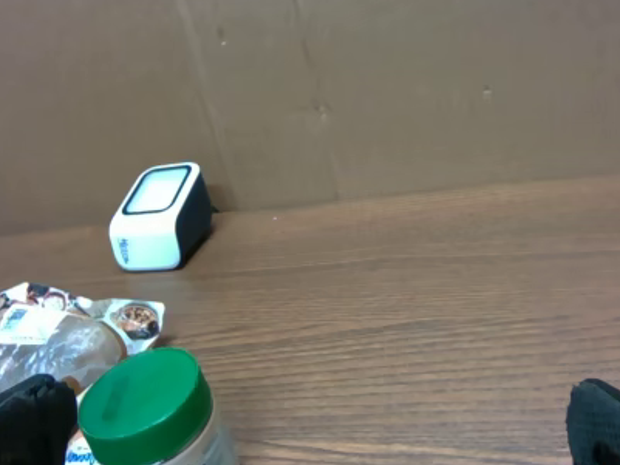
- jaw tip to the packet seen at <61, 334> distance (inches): 14.9
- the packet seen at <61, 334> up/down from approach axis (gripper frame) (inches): down 7.1
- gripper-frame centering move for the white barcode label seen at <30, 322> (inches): left 9.8, down 7.0
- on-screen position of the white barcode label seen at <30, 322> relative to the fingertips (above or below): above
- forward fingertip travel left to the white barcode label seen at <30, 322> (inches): 10.4
